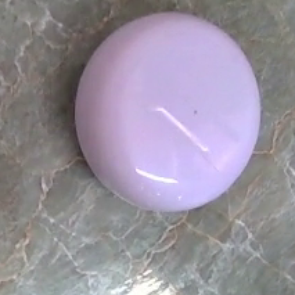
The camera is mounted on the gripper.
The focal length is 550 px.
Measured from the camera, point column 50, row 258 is 13.9 centimeters away.
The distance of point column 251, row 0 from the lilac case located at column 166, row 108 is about 5.6 centimeters.
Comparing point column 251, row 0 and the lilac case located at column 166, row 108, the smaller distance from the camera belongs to the lilac case located at column 166, row 108.
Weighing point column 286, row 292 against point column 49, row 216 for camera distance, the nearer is point column 49, row 216.
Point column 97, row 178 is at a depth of 14.5 centimeters.
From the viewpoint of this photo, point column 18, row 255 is 13.5 centimeters away.
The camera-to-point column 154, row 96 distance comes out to 13.0 centimeters.
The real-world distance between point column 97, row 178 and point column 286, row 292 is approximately 7.5 centimeters.
